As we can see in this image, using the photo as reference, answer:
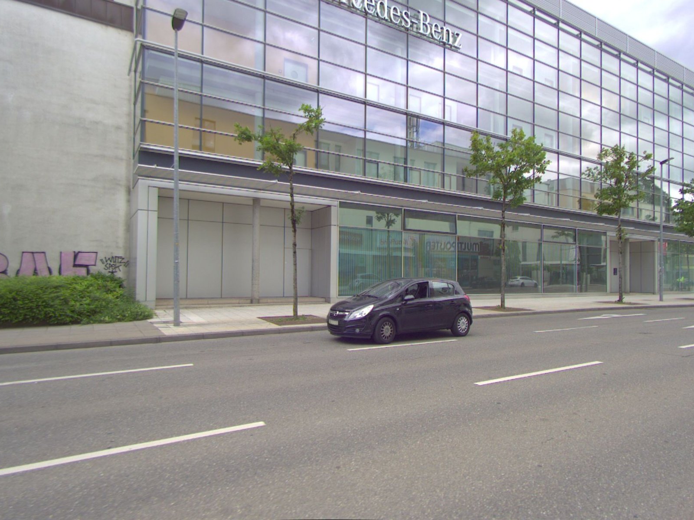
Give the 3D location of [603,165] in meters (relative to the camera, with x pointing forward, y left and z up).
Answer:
(22.82, -13.37, 4.73)

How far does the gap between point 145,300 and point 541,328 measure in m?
12.5

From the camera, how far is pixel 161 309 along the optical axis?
14.3 meters

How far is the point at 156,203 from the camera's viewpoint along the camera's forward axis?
16426 millimetres

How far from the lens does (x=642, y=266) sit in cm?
3423

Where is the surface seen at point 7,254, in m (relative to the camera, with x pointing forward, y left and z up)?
(14.86, 12.15, 0.20)

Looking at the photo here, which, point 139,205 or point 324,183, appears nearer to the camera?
point 139,205

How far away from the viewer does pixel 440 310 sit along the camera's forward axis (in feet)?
34.7

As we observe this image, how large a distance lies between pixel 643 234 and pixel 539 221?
42.1 ft

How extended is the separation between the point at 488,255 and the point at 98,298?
5603 centimetres

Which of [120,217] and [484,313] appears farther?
[120,217]

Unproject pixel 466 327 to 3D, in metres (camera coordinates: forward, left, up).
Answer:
(11.02, -3.04, -1.66)

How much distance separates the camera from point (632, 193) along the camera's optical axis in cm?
2345

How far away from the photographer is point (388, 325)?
9.61 m

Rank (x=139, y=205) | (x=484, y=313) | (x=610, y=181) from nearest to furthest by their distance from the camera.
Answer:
(x=139, y=205), (x=484, y=313), (x=610, y=181)

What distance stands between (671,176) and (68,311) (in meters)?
41.2

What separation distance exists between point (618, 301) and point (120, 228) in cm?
2320

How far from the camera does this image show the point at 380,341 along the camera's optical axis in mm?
9459

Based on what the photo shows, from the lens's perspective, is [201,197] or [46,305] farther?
[201,197]

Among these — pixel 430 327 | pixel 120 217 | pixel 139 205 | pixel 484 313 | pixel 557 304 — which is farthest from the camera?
pixel 557 304

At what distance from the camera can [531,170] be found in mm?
17973

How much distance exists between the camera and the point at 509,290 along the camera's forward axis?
81.2 ft

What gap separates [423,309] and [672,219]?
28231 mm
